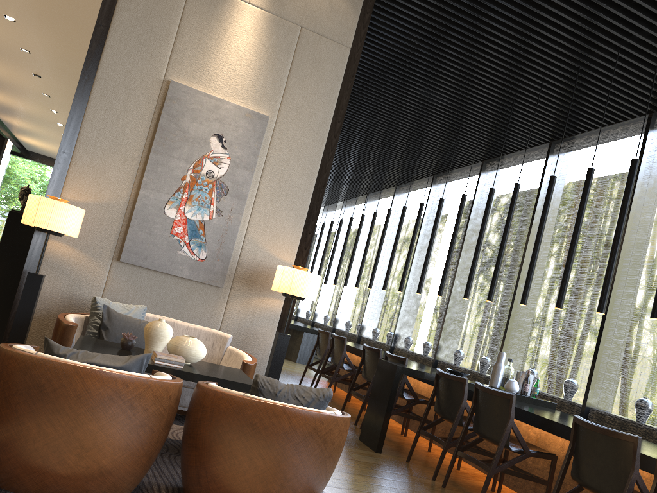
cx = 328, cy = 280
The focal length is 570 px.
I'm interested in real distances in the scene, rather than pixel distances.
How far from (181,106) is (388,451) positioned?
3407mm

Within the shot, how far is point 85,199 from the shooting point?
438 centimetres

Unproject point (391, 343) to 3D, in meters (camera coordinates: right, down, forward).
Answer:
(1.12, 1.11, 10.06)

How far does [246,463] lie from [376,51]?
198 inches

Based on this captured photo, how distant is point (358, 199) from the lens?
1370 cm

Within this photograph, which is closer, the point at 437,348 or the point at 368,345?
the point at 437,348

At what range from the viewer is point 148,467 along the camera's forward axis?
100 inches

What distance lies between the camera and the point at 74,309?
4377 millimetres

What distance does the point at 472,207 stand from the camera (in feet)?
28.7

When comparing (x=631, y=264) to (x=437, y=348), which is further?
(x=437, y=348)

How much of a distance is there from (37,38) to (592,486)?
10.7 metres

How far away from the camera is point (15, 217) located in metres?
4.64

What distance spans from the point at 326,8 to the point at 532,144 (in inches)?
152

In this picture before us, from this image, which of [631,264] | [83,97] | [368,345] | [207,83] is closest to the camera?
[83,97]

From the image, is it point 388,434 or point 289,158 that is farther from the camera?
point 388,434

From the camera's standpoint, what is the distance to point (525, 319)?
7.08 m

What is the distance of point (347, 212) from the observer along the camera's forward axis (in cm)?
1417

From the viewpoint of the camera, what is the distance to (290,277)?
14.7 feet

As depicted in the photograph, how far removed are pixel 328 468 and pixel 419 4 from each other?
4299mm

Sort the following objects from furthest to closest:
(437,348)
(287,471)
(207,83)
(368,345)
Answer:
(368,345) → (437,348) → (207,83) → (287,471)

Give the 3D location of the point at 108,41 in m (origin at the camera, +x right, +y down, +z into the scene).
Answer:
(-1.70, -1.85, 4.41)

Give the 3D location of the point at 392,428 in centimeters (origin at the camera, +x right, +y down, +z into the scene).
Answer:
(71, 164, 628)

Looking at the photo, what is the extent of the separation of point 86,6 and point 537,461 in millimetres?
8142
